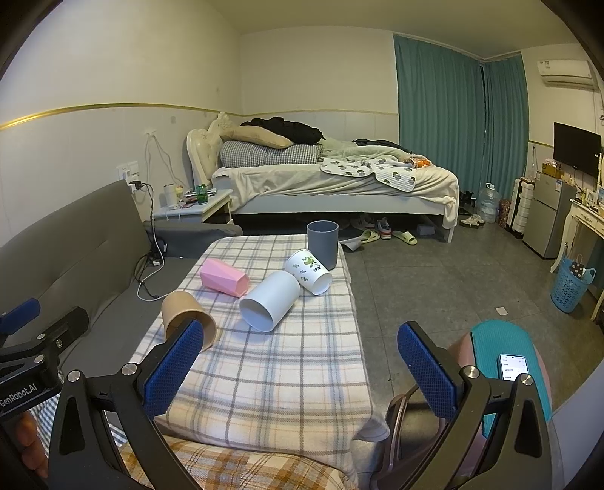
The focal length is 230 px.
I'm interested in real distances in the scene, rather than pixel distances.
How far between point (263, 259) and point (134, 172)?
104.8cm

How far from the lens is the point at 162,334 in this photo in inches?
14.30

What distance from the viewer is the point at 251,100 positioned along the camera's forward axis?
258.6cm

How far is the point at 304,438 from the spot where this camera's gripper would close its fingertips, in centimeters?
20.2

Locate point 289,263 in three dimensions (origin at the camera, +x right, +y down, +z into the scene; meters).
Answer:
(-0.026, 0.021, 0.478)

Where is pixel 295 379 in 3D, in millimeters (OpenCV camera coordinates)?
(-9, 179, 294)

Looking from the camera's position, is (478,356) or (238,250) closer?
(478,356)

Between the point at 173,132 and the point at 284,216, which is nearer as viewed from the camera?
the point at 173,132

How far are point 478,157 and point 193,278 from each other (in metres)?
3.966

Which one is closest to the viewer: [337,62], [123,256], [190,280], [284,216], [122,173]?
[190,280]

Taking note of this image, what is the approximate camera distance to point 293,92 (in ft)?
8.290

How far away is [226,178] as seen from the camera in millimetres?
1648

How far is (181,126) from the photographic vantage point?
1.408m

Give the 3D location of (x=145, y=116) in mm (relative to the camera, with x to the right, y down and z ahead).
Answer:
(-967, -842, 1006)

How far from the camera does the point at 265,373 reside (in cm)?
30.5

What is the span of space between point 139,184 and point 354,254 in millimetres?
1446

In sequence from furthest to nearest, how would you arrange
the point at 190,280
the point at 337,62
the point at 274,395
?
the point at 337,62 → the point at 190,280 → the point at 274,395

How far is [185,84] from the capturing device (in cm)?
132.7

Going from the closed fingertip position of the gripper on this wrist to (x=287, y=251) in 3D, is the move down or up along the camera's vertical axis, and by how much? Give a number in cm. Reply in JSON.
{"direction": "up", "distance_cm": 4.0}

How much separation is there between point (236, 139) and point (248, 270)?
5.619 ft

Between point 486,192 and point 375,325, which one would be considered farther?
point 486,192

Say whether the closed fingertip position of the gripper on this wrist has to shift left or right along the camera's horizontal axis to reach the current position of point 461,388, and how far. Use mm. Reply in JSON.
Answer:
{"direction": "right", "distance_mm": 54}

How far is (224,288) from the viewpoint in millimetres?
455

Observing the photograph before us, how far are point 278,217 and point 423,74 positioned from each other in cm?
291.0

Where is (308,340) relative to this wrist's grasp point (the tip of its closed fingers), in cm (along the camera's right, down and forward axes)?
(1.0, 10.7, 23.2)

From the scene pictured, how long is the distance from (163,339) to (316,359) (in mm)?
278

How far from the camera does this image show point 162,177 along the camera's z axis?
129.0cm
